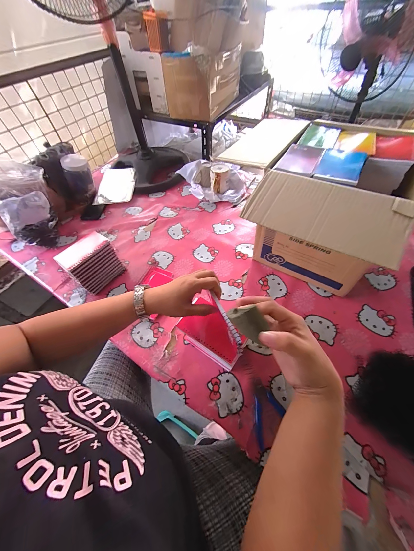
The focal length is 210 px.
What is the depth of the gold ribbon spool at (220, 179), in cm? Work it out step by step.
Edges: (219, 163), (218, 194)
Physical size: about 13.3 cm
Apparent size = sqrt((219 - 218)^2 + (194 - 163)^2) = 31 px
Distance from the camera = focal length * physical size / apparent size = 210 * 13.3 / 31 = 90.1 cm
